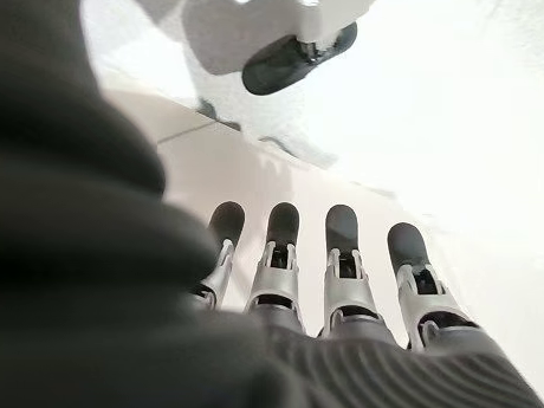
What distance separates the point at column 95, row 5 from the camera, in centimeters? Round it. 57
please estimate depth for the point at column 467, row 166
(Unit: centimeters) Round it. 61
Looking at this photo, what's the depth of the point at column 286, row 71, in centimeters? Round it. 54
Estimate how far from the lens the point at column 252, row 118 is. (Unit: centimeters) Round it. 62
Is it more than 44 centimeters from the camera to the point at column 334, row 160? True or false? true
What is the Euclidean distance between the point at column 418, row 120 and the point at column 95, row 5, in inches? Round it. 22
